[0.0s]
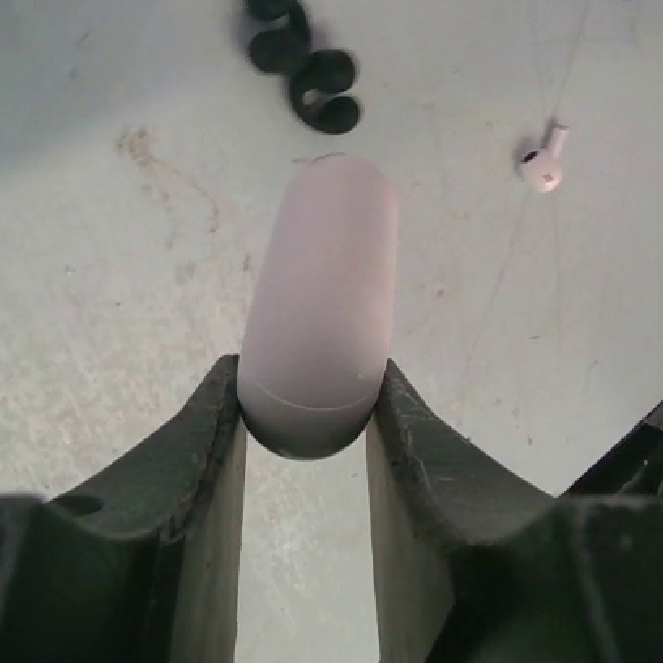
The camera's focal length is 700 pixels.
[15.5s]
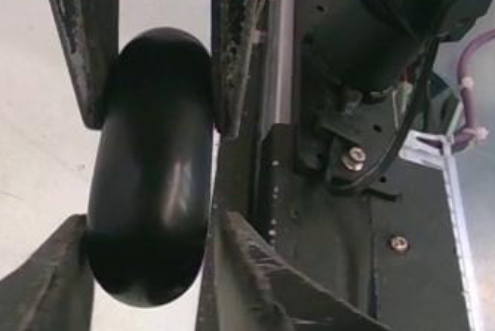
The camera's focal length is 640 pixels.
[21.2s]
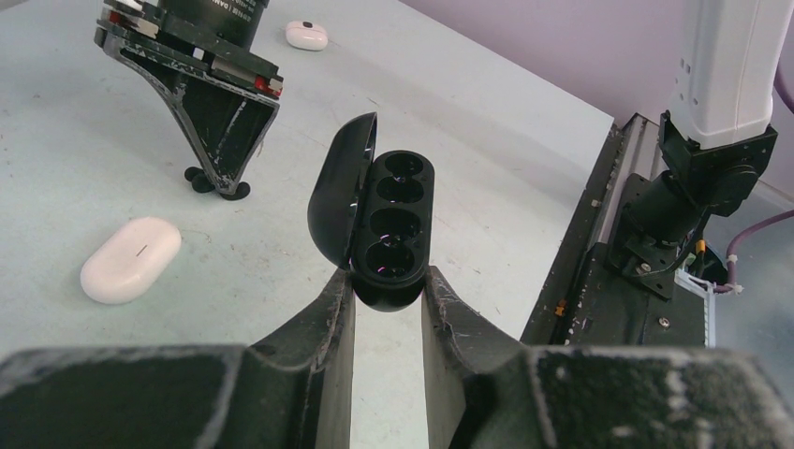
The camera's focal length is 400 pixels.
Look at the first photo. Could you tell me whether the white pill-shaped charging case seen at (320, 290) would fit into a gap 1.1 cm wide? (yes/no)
no

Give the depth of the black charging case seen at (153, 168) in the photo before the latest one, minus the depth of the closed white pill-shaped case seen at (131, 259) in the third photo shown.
-12.5 cm

